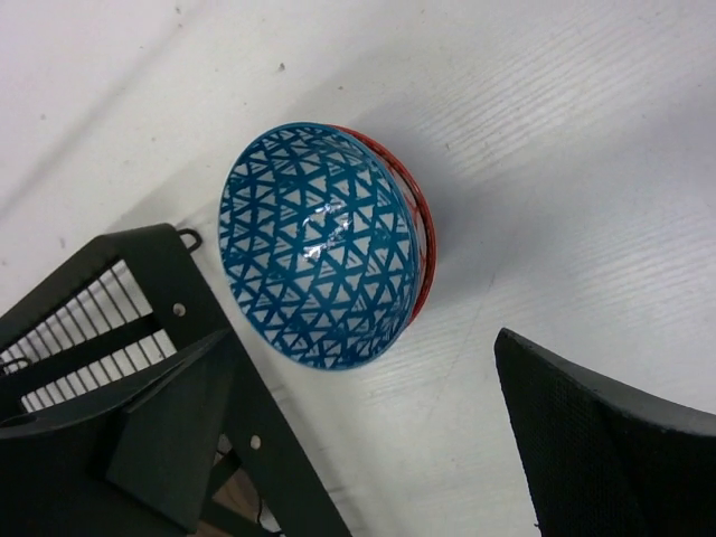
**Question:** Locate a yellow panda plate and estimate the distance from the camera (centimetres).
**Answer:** I can't spot any yellow panda plate.

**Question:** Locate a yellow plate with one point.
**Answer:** I'd need a view that shows the yellow plate, and this one doesn't.

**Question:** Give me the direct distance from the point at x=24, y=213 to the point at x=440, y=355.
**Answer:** 37.6 cm

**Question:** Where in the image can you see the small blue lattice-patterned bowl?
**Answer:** x=318, y=245

